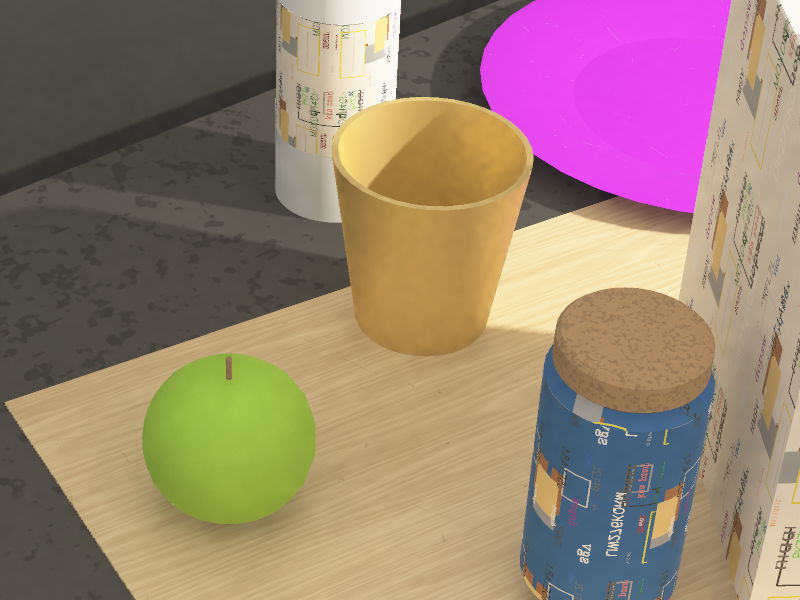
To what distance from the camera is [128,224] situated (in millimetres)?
956

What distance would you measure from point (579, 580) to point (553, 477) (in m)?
0.05

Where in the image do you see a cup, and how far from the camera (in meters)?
(423, 250), 0.834 meters

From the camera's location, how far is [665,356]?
27.16 inches

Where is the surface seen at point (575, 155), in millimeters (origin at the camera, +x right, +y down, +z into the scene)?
(92, -76, 999)

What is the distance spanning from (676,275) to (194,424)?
0.971ft

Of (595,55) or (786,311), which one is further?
(595,55)

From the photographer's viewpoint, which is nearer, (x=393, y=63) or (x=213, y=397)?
(x=213, y=397)

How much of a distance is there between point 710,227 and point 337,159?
16.6 centimetres

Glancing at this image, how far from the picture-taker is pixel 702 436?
710mm

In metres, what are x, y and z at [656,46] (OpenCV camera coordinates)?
(0.150, -0.148, 1.109)

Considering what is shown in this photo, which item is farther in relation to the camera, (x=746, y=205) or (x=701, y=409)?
(x=746, y=205)

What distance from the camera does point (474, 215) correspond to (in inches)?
32.40

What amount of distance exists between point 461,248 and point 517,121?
201mm

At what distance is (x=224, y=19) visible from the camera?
114.7cm

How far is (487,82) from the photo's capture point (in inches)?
41.18

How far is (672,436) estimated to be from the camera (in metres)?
0.69

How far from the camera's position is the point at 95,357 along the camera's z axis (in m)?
0.87
